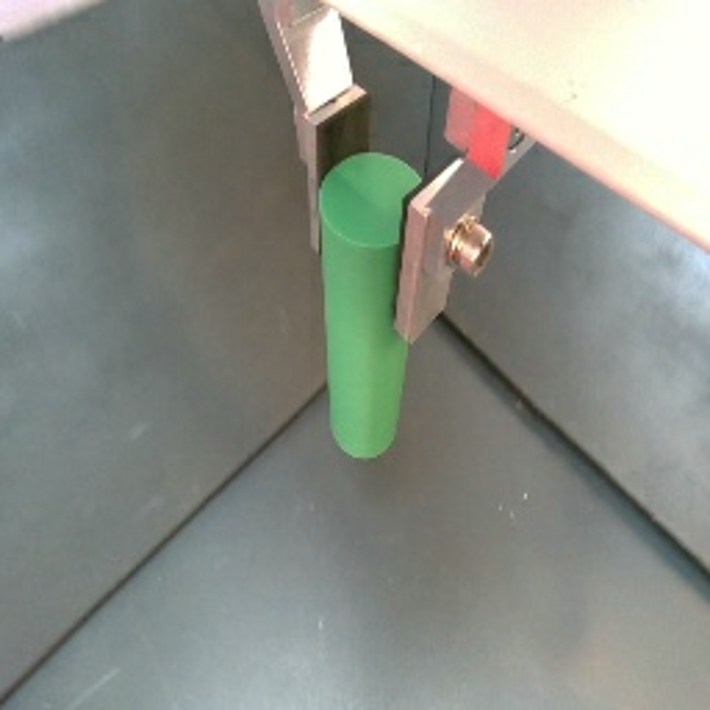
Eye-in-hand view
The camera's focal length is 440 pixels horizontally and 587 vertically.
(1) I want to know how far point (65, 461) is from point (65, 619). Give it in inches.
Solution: About 2.6 inches, straight-line.
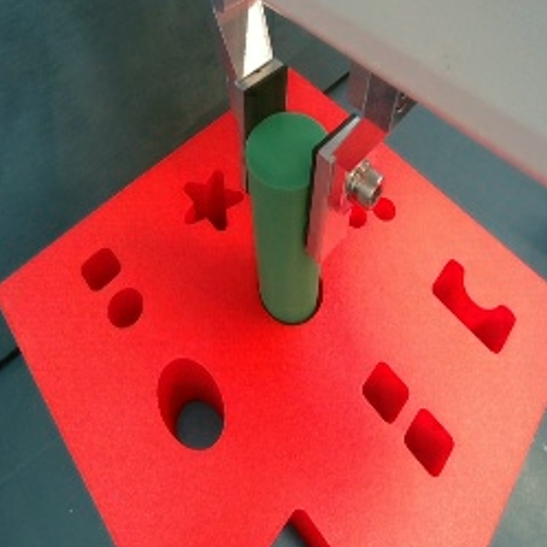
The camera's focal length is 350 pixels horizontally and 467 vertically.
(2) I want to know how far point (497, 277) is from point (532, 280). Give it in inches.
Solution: About 0.8 inches, straight-line.
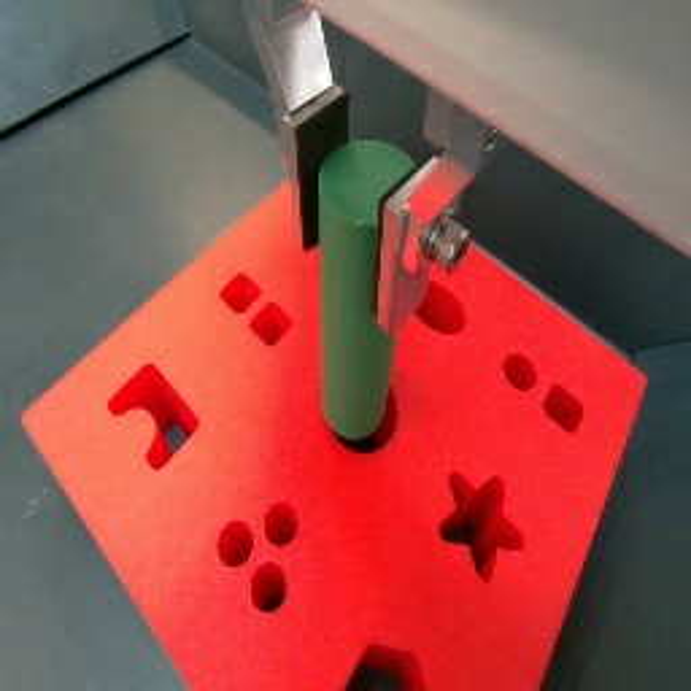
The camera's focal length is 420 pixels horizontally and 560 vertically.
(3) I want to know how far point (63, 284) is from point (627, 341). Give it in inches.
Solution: About 15.8 inches, straight-line.
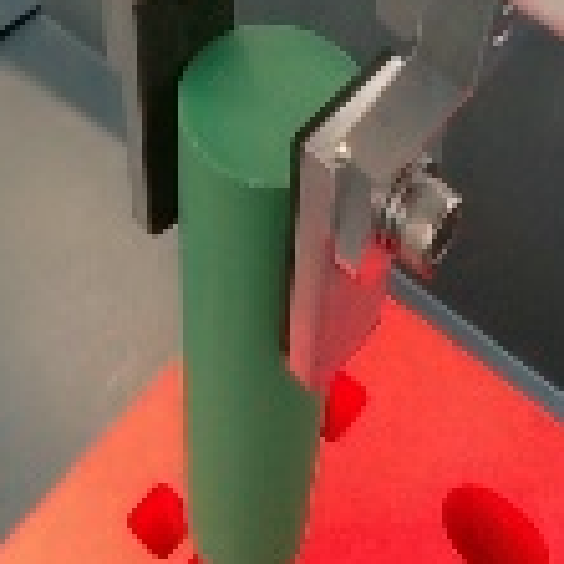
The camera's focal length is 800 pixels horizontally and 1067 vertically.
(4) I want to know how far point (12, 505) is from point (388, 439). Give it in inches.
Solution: About 6.2 inches, straight-line.
